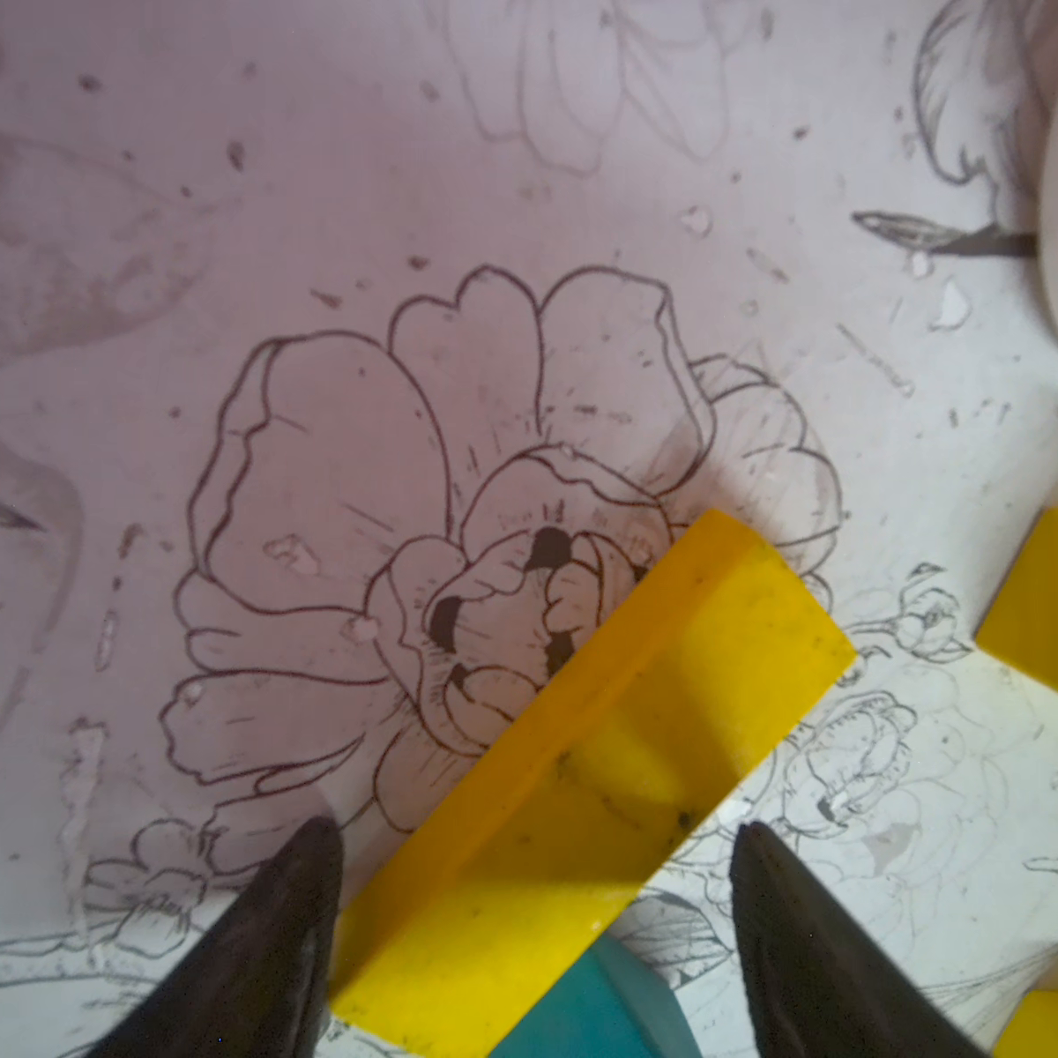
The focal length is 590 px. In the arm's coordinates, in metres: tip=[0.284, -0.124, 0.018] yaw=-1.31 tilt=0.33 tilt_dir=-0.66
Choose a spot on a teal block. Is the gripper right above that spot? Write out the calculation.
Teal block: at (607, 1011)
Spot straight below the gripper: (540, 854)
Gap right in the picture ≈ 0.010 m
Gap up in the picture ≈ -0.028 m
Picture right, in the arm's axes = (cos(yaw), sin(yaw)) = (cos(-1.31), sin(-1.31)) = (0.258, -0.966)
Picture up, in the arm's axes = (-sin(yaw), cos(yaw)) = (0.966, 0.258)
Move = gap right × picture right + gap up × picture up = 0.010 × (0.258, -0.966) + (-0.028) × (0.966, 0.258) = (-0.024, -0.017) m
New position = tip + move = (0.284, -0.124) + (-0.024, -0.017) = (0.260, -0.141) m
Length of the move = √((-0.024)² + (-0.017)²) = 0.029 m
Lined up (within 0.02 m)? 0.029 ≥ 0.02, so no
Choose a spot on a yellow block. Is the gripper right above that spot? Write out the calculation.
Yellow block: at (712, 659)
Spot straight below the gripper: (540, 854)
Gap right in the picture ≈ 0.025 m
Gap up in the picture ≈ 0.033 m
Picture right, in the arm's axes = (cos(yaw), sin(yaw)) = (cos(-1.31), sin(-1.31)) = (0.258, -0.966)
Picture up, in the arm's axes = (-sin(yaw), cos(yaw)) = (0.966, 0.258)
Move = gap right × picture right + gap up × picture up = 0.025 × (0.258, -0.966) + 0.033 × (0.966, 0.258) = (0.038, -0.016) m
New position = tip + move = (0.284, -0.124) + (0.038, -0.016) = (0.322, -0.140) m
Length of the move = √(0.038² + (-0.016)²) = 0.041 m
Lined up (within 0.02 m)? 0.041 ≥ 0.02, so no
